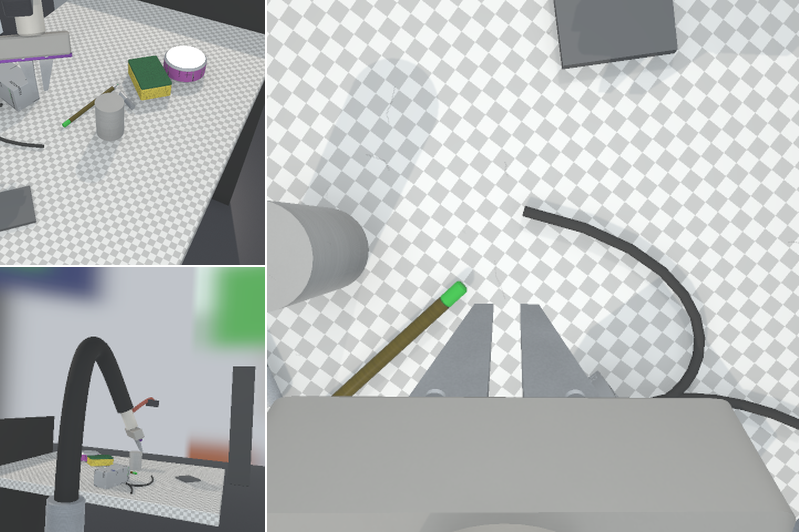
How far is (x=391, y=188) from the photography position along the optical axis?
23.3cm

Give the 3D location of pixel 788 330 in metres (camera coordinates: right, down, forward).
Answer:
(0.150, 0.038, 0.250)

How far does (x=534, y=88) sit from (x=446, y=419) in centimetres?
19.5

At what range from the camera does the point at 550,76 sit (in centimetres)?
23.2

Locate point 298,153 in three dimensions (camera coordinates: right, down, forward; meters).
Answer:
(-0.132, -0.063, 0.230)

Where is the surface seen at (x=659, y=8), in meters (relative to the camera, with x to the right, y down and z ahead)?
(0.068, -0.139, 0.226)

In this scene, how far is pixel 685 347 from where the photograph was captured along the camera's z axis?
0.815 feet

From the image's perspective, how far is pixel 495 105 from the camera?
9.13 inches

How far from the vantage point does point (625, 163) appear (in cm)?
23.7

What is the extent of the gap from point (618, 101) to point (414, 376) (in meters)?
0.197

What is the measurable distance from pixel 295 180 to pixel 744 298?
0.267 metres

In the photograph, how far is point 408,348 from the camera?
242mm

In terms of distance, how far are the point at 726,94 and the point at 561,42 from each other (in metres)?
0.097

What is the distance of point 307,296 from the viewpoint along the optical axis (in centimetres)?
18.4

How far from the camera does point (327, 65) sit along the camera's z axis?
22.6cm

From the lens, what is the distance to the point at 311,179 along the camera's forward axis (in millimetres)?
231
